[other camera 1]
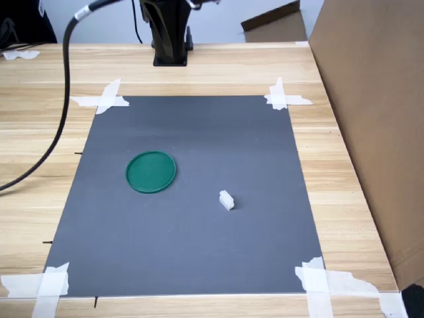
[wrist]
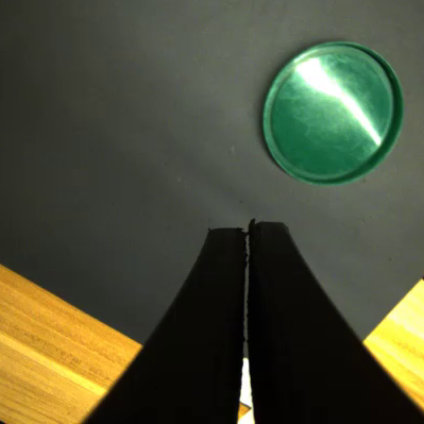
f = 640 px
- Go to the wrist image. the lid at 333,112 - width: 7.6 cm
